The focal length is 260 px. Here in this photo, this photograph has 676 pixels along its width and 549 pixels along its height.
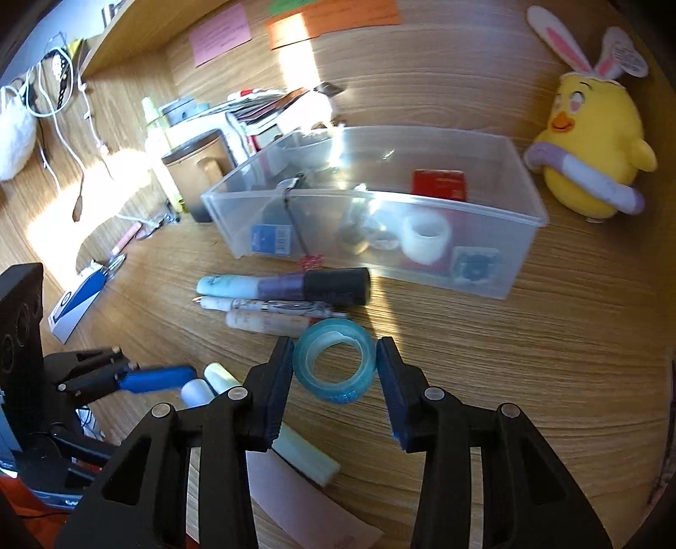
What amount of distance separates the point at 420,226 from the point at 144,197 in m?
0.51

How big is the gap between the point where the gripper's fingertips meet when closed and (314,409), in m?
0.04

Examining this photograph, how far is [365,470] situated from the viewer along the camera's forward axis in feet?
0.36

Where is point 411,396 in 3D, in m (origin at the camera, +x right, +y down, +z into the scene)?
(0.025, 0.037, 0.075)

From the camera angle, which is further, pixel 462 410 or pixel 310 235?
pixel 310 235

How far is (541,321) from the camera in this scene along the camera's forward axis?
13.8 centimetres

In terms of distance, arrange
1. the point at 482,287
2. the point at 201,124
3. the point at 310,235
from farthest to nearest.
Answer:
the point at 201,124 → the point at 310,235 → the point at 482,287

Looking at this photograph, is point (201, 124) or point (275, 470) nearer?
point (275, 470)

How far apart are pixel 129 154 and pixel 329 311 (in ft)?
1.62

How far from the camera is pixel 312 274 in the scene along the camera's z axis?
18.1 centimetres

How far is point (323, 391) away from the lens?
0.11m

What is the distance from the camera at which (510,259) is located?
13.2 centimetres

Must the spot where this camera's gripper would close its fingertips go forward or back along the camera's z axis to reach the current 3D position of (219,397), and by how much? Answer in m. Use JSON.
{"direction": "back", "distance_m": 0.057}

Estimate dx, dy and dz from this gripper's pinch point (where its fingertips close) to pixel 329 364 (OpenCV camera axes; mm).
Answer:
(-3, 17, 29)

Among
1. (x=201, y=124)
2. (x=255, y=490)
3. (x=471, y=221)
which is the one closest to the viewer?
(x=255, y=490)

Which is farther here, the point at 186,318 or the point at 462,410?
the point at 186,318

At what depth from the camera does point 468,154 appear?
0.735 ft

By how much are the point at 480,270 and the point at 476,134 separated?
159 mm

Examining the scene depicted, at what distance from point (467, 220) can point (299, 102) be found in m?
0.29

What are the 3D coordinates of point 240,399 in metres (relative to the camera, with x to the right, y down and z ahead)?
(-0.029, 0.038, 0.072)

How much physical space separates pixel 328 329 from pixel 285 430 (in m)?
0.06

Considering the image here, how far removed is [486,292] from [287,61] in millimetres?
427

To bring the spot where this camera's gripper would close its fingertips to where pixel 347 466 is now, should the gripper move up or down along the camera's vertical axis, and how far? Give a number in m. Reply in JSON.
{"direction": "down", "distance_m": 0.062}

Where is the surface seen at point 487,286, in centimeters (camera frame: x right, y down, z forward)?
(10.6, 0.4, 15.7)

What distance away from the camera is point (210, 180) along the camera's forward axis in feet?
0.85

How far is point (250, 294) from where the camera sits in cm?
19.9

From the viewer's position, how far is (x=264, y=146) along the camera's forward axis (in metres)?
0.34
